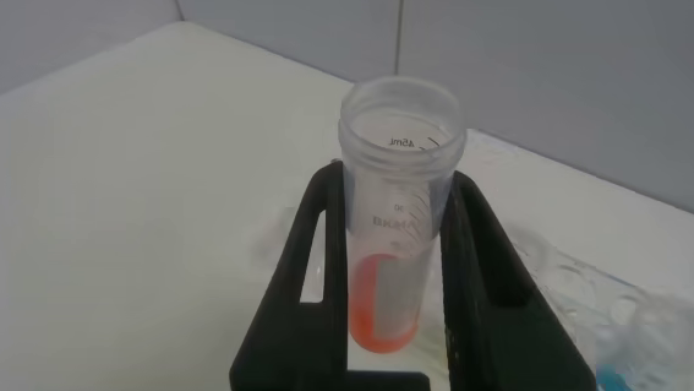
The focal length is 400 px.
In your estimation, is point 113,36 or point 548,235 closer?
point 548,235

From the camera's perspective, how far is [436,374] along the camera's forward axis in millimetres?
261

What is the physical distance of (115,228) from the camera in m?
0.349

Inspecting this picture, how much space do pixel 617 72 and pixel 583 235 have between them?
14.0 centimetres

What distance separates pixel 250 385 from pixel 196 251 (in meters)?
0.286

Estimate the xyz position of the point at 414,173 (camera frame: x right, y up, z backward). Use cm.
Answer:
(1.8, 0.6, -10.6)

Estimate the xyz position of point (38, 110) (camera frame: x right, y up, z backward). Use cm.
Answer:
(-36.0, 9.9, -47.0)

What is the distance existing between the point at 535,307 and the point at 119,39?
65.9 cm

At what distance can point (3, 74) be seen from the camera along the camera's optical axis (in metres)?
0.488

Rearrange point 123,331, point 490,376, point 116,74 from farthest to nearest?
point 116,74 > point 123,331 > point 490,376

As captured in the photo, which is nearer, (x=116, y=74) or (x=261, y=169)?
(x=261, y=169)

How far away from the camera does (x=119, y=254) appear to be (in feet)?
1.086

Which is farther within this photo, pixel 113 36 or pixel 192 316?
pixel 113 36

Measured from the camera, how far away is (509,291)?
84 millimetres

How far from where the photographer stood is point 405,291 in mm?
131

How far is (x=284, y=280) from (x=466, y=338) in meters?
0.040

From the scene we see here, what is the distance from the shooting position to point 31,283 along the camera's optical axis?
0.313 meters

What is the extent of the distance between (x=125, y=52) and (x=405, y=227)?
59.3 cm

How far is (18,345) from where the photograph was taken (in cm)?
28.0

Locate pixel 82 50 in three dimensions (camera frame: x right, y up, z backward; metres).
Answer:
(-0.356, 0.195, -0.542)

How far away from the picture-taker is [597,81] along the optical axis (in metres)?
0.335

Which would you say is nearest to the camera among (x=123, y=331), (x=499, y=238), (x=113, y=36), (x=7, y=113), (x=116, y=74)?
(x=499, y=238)

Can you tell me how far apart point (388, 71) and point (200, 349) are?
34.5cm
